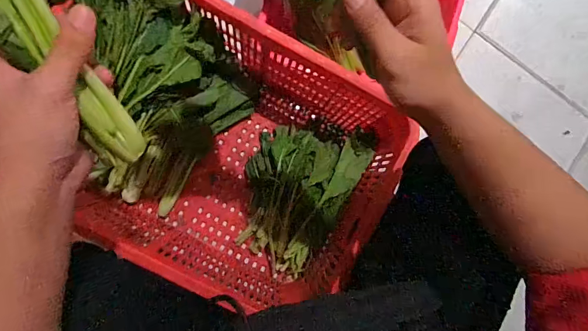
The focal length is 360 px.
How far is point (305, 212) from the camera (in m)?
0.691
